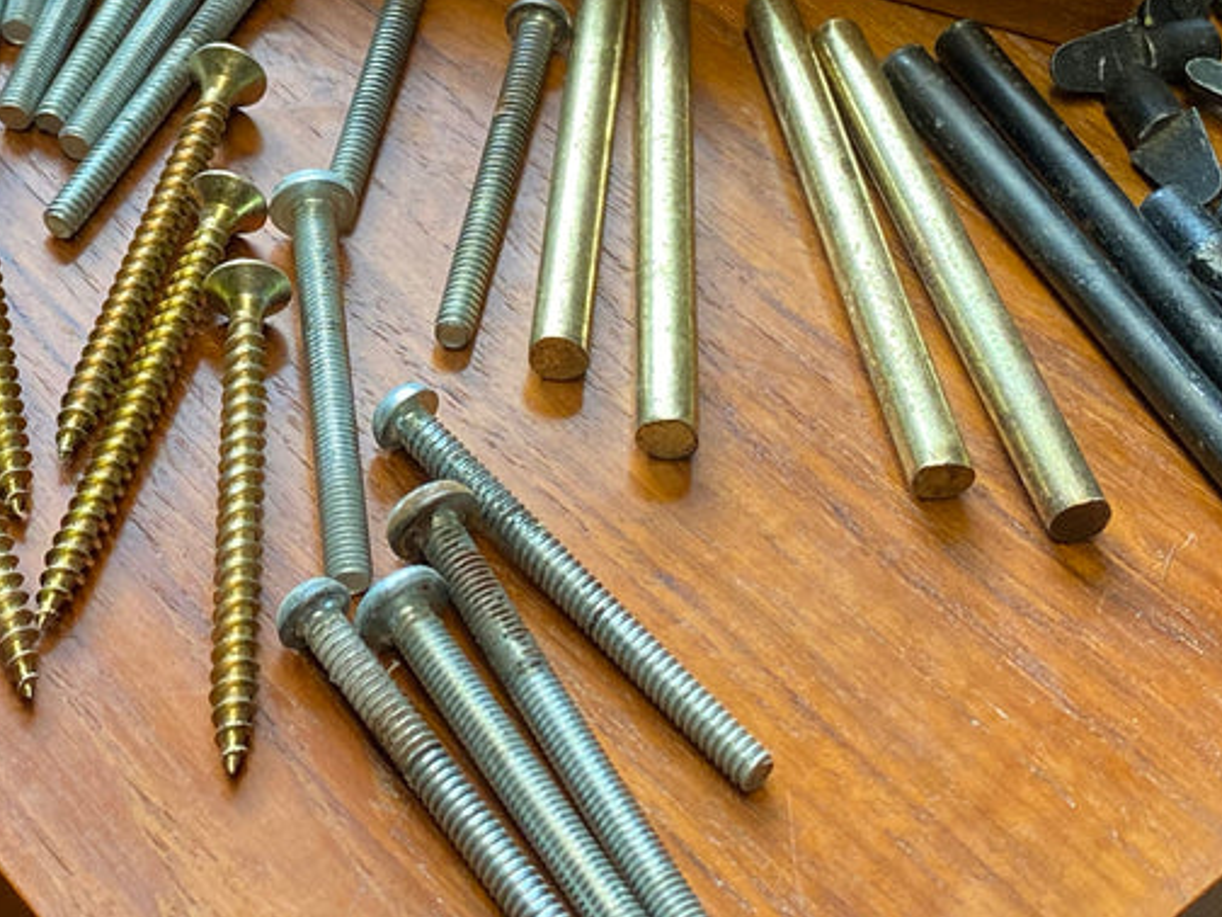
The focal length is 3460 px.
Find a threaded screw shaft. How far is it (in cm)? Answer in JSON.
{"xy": [575, 593], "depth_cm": 34.3}
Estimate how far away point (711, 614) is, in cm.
34.9
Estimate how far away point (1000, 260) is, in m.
0.385
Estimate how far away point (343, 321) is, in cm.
37.3
